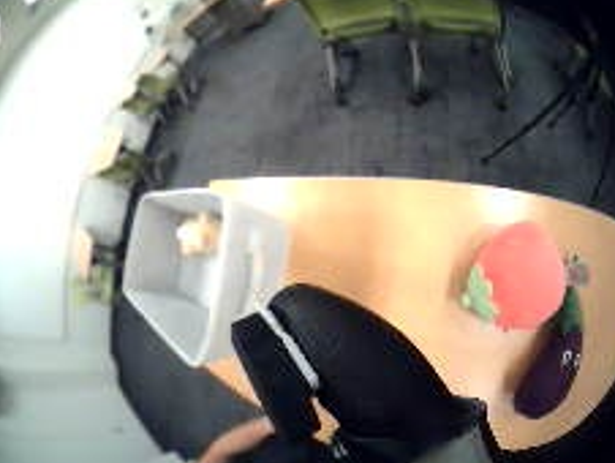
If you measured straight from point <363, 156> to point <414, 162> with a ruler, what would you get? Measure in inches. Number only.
11.1
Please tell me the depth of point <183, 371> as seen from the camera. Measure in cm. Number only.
144.1
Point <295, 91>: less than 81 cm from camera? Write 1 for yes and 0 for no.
0
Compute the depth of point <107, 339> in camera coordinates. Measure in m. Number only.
2.035
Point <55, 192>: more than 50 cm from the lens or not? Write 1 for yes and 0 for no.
1
